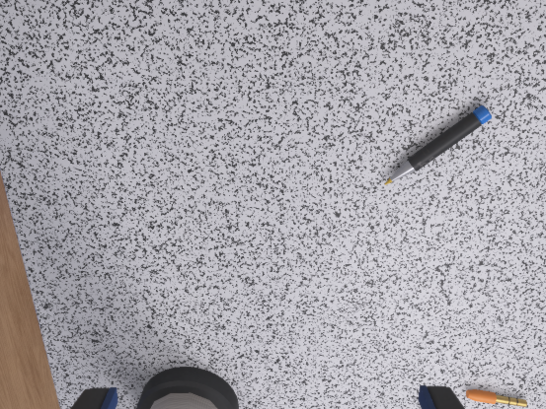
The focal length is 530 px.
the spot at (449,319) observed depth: 44 cm.
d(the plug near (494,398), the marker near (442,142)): 25 cm.
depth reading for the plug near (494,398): 46 cm.
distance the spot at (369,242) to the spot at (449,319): 10 cm.
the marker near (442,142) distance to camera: 36 cm.
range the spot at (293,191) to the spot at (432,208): 11 cm.
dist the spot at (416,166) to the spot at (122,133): 21 cm.
